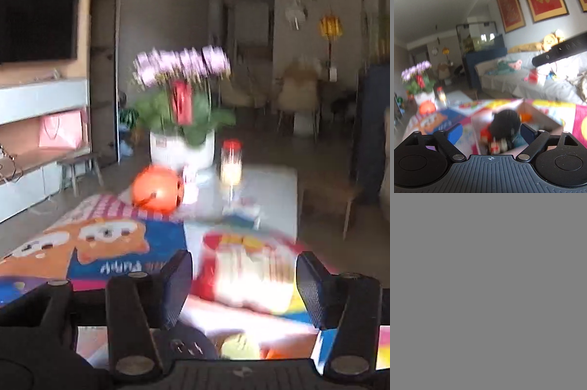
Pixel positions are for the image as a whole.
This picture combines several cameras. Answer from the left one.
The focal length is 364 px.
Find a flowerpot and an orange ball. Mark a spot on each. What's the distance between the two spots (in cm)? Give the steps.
Flowerpot: at (182, 148), depth ≈ 129.2 cm
Orange ball: at (160, 190), depth ≈ 98.5 cm
Gap in the image plane ≈ 13.4 cm
Depth gap = 129.2 - 98.5 = 30.7 cm
Total distance = √(gap in the image plane² + depth gap²) = √(13.4² + 30.7²) = 33.5 cm
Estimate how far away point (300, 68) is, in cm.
385.6
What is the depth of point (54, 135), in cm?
233.2
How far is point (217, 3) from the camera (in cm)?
545.1
